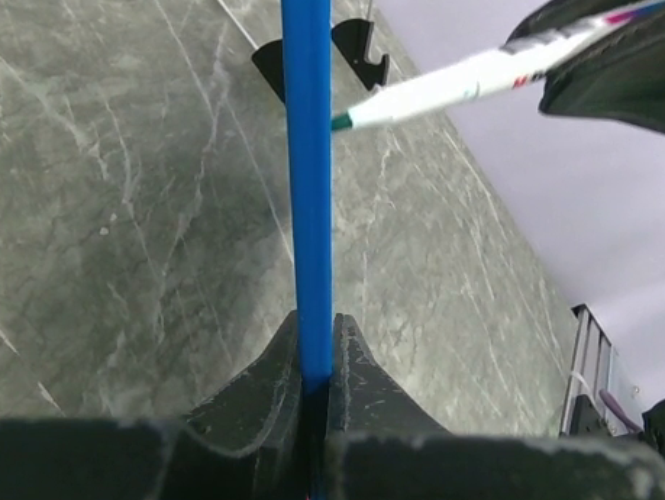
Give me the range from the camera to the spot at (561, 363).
around 62.9 centimetres
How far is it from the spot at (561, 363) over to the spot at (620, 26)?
around 56.6 centimetres
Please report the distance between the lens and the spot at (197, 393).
around 27.7 centimetres
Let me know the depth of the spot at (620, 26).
around 12.7 centimetres
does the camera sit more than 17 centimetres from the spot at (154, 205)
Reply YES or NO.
YES
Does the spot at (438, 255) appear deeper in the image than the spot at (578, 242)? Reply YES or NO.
NO
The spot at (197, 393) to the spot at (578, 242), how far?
around 61.8 centimetres
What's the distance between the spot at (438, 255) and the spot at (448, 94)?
around 41.3 centimetres
